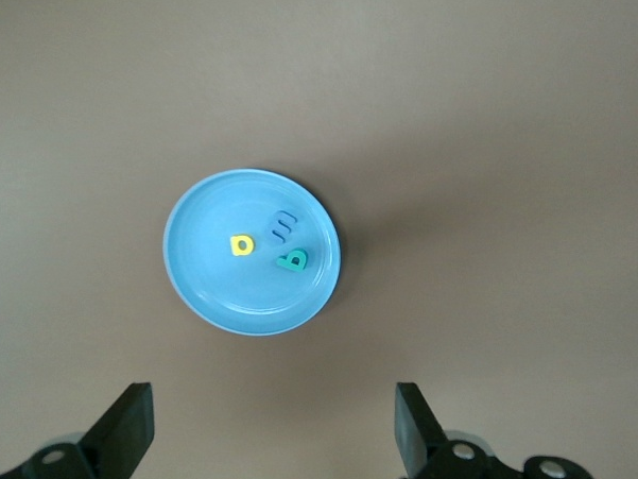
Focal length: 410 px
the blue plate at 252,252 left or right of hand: left
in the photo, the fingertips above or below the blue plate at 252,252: below
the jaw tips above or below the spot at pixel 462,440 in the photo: above
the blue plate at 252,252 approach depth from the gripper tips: 31 cm
